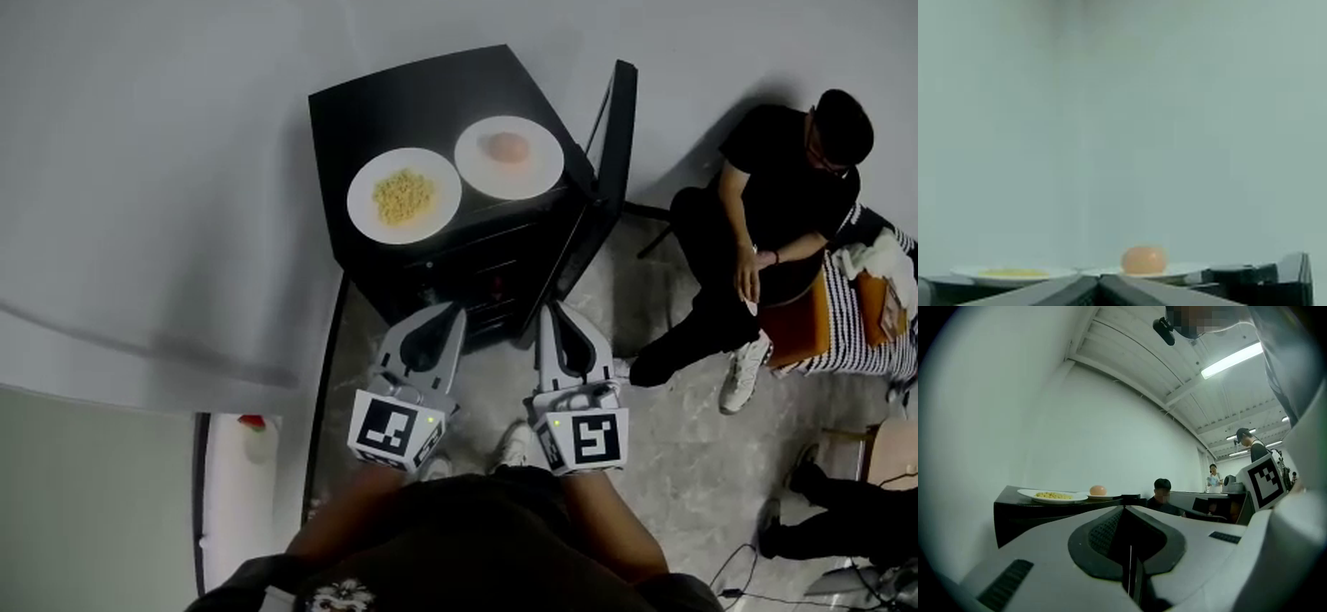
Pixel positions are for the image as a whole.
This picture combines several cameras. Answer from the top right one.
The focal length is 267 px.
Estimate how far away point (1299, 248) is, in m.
0.68
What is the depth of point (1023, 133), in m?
1.05
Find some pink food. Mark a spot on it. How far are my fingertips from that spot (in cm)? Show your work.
Where the fingertips would meet: pixel (1089, 269), depth ≈ 10.7 cm
Pink food: pixel (1145, 259), depth ≈ 30.8 cm
Forward = object depth − fingertip depth = 30.8 − 10.7 = 20.1 cm
Right of the fingertips ≈ 5.5 cm
Down from the fingertips ≈ 8.7 cm
Distance = √(forward² + right² + down²) = √(20.1² + 5.5² + 8.7²) = 22.6 cm
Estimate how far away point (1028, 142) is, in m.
1.07
